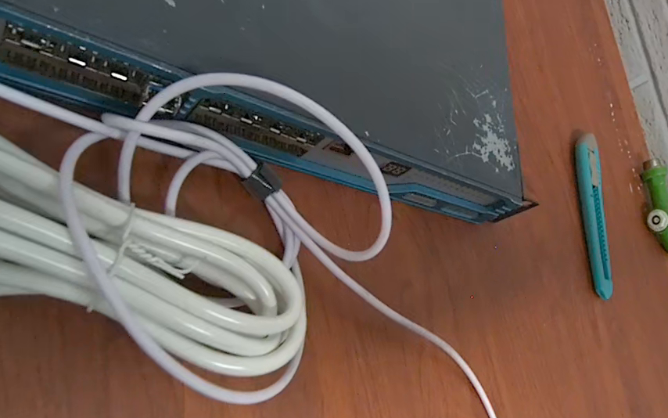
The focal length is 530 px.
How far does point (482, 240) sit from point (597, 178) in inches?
6.71

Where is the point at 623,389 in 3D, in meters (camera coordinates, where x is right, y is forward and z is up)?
(0.246, 0.403, -0.145)

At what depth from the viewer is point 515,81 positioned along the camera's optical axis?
0.44m

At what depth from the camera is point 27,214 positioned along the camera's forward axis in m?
0.19

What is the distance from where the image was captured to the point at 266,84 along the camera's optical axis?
0.20 m

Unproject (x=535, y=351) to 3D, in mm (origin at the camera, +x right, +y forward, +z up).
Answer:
(145, 354, -97)

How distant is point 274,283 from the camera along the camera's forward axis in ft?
0.78

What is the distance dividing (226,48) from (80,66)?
0.169 ft

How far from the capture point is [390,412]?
279mm

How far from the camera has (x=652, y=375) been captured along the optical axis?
435 millimetres

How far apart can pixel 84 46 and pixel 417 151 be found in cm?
14.8

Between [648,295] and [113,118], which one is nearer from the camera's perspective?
[113,118]

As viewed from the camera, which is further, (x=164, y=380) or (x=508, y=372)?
(x=508, y=372)

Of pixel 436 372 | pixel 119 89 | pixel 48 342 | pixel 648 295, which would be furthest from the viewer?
pixel 648 295

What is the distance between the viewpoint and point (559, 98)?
473 mm

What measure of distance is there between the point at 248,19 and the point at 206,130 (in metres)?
0.05

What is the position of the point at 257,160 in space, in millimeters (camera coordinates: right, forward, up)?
(-35, 280, 22)

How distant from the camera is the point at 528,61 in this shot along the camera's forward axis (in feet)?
1.51

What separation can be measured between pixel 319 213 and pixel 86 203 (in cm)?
11.3

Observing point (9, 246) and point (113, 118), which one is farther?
point (113, 118)

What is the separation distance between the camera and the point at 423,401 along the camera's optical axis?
291 millimetres

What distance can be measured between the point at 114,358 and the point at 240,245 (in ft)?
0.20

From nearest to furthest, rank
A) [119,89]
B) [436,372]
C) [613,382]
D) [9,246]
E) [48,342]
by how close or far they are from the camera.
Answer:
[9,246], [48,342], [119,89], [436,372], [613,382]
